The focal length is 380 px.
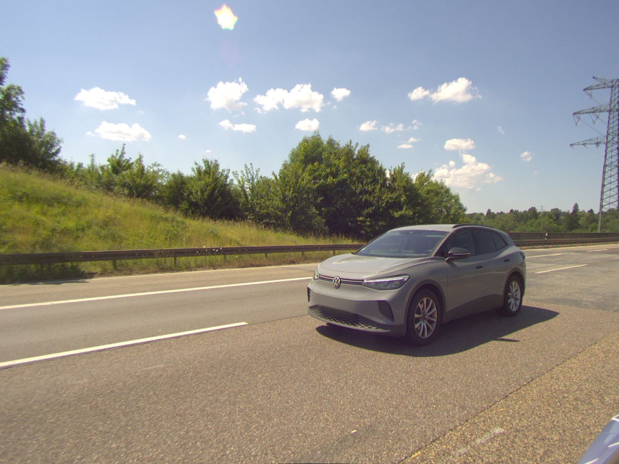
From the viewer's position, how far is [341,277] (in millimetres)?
5603

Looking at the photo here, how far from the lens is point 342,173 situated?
29.8 meters

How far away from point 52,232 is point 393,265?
49.1 ft

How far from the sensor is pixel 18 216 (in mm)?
15167

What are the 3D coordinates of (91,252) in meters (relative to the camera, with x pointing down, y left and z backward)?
(0.63, 7.03, -12.55)

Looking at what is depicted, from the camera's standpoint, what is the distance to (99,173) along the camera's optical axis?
26.0m

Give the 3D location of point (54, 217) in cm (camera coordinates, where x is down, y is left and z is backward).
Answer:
(-59, 1045, -1591)

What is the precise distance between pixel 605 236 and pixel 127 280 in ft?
189

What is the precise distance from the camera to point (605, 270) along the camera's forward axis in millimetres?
13990

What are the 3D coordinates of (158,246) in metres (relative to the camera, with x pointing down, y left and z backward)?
(0.58, 6.47, -16.60)

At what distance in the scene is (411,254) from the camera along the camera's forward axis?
18.7 ft

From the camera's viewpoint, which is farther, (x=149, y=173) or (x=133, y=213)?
(x=149, y=173)

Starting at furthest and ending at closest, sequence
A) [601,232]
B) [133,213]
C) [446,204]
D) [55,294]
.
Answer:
1. [601,232]
2. [446,204]
3. [133,213]
4. [55,294]

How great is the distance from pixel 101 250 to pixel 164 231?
5.20 metres

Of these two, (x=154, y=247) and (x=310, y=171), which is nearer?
(x=154, y=247)

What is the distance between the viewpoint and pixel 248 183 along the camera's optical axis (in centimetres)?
2932

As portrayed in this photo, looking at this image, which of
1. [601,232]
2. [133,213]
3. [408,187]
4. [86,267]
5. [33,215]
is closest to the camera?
[86,267]

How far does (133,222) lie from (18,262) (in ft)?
21.9

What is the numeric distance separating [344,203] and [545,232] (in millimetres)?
24067

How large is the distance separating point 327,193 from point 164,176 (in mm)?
13004

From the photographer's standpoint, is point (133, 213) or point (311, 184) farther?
point (311, 184)

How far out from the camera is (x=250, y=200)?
28.7 meters

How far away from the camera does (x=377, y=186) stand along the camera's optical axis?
1148 inches
